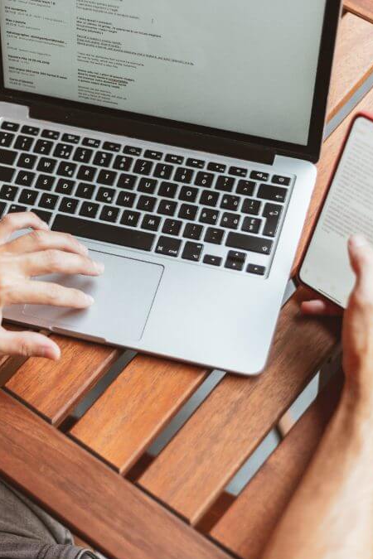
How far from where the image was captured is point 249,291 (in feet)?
2.63

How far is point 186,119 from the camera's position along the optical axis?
0.86m

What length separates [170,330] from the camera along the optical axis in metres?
0.79

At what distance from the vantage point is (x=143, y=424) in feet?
2.51

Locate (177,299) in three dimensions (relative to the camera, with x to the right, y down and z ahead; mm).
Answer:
(-9, 20, 803)

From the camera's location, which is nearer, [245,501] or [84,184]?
[245,501]

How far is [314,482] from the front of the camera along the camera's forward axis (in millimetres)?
704

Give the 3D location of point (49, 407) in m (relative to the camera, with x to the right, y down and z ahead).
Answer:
(-0.14, 0.13, 0.78)

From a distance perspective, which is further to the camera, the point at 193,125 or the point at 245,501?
the point at 193,125

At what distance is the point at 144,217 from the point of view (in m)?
0.85

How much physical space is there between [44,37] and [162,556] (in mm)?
544

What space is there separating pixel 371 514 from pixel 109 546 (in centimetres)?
23

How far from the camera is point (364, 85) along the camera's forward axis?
5.19 feet

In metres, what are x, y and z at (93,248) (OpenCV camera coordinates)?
(-0.10, -0.03, 0.84)

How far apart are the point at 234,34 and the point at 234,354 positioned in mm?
318

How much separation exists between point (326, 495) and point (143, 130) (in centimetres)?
44

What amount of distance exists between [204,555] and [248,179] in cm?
39

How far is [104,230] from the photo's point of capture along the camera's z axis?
0.84 metres

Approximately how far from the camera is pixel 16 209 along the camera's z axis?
2.83 feet

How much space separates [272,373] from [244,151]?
0.25 metres
